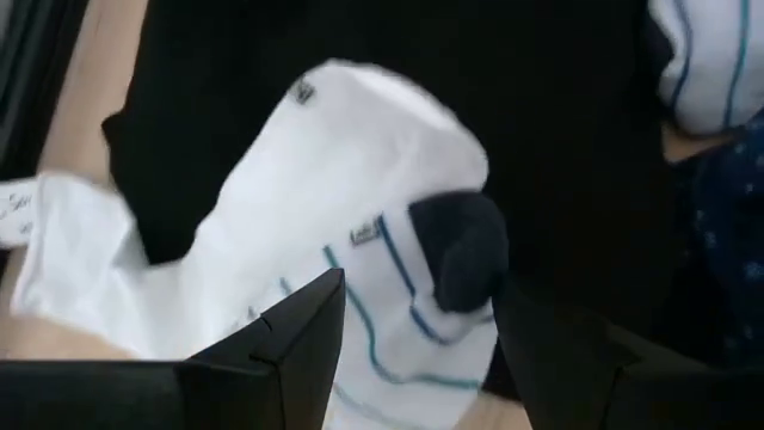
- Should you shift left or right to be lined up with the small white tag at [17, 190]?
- Left.
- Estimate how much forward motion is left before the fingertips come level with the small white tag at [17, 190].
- 121 mm.
